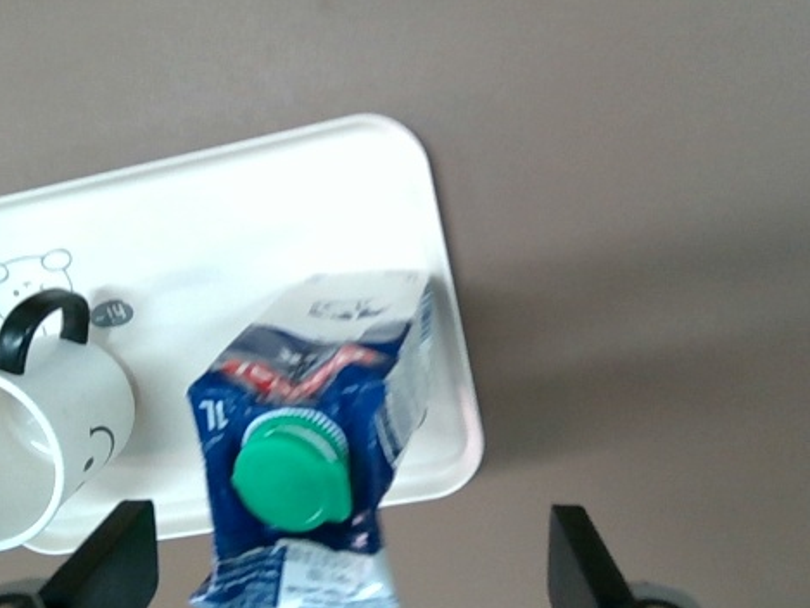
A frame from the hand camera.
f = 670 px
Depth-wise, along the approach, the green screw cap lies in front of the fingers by 3.0 cm.
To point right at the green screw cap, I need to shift 2.1 cm left and 0.1 cm up.
